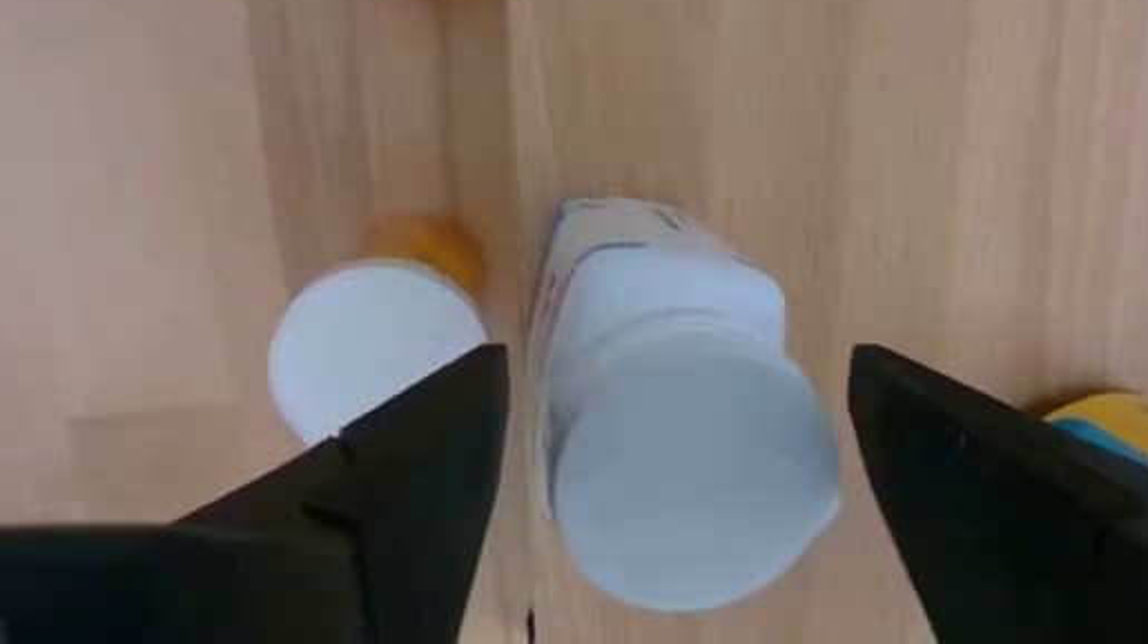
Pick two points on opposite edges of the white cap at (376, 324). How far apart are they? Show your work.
Actual size ~ 4.2 cm
Opposite edges: (271, 389), (448, 281)
Apparent size = sqrt((448 - 271)**2 + (389 - 281)**2) = 207 px
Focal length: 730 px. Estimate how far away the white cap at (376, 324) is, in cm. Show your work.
Depth = focal length * actual size / apparent size = 730 * 4.2 / 207 = 14.8 cm
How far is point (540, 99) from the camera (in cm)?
16.2
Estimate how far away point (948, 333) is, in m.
0.19
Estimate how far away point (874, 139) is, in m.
0.18
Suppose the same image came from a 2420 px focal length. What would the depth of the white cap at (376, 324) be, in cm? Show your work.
Depth = focal length * actual size / apparent size = 2420 * 4.2 / 207 = 49.1 cm
